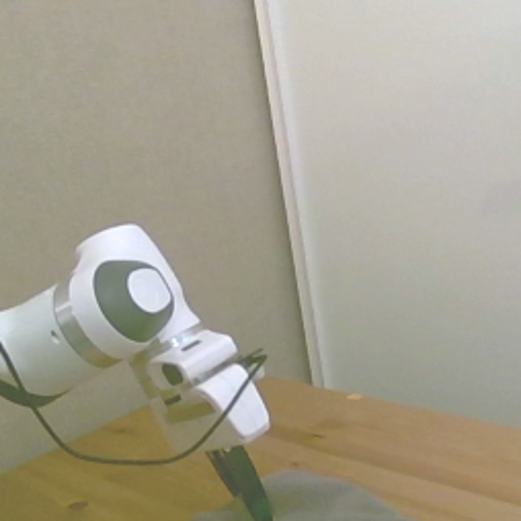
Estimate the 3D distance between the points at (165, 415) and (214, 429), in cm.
11.4
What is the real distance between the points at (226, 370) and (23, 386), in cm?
18.8
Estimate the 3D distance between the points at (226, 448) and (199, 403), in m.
0.06
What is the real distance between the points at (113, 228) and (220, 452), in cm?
25.6
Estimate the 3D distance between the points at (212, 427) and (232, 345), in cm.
8.9
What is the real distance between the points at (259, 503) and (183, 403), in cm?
13.3
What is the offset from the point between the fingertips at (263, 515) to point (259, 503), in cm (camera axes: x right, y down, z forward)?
-0.3, -1.7, -1.3
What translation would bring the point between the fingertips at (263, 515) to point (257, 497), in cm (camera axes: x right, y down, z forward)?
-0.5, -2.3, -1.4
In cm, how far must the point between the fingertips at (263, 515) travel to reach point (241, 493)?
3.7
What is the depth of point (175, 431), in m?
0.90
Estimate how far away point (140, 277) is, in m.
0.76
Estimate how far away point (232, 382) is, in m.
0.79
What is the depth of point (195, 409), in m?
0.84
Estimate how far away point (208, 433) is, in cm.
83.8
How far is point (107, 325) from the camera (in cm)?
72.3
